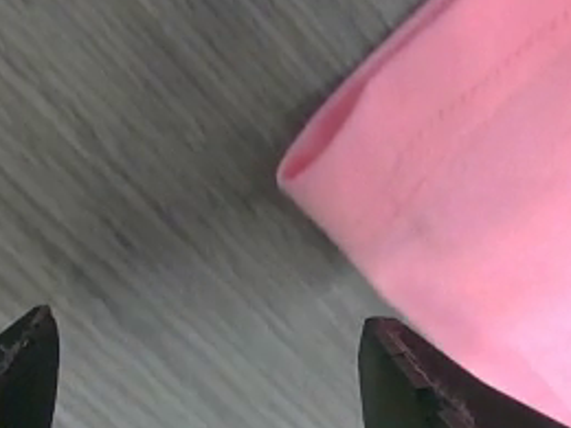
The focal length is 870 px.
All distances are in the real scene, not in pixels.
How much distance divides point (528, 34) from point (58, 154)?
0.278ft

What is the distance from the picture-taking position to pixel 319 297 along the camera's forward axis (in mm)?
167

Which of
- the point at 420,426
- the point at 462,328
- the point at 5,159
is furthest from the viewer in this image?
the point at 462,328

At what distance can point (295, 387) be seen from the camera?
0.172 metres

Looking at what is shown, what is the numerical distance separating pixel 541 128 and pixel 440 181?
22 millimetres

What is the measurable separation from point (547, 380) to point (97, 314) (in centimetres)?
9.5

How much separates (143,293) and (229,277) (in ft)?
0.053

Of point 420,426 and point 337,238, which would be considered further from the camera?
point 337,238

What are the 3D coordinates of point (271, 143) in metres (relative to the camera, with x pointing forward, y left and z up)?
(0.154, 0.003, 0.012)

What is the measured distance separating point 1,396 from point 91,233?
5.0cm

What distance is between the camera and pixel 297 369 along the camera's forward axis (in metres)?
0.171

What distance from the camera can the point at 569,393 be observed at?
0.611ft

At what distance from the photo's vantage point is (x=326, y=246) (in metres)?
0.163

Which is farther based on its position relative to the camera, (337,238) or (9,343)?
(337,238)

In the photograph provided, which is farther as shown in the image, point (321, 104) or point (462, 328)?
point (462, 328)

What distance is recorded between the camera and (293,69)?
5.91 inches

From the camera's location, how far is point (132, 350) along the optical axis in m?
0.162

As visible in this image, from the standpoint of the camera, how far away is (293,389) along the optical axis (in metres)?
0.173

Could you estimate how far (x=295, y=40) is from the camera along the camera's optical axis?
149 mm

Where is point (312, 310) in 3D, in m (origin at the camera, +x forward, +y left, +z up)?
(0.167, -0.005, -0.019)

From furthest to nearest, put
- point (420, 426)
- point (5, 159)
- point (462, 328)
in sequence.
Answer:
point (462, 328) → point (5, 159) → point (420, 426)

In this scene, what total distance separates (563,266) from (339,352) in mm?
48

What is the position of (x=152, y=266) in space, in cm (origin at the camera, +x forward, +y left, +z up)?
(15.7, 2.4, -1.0)
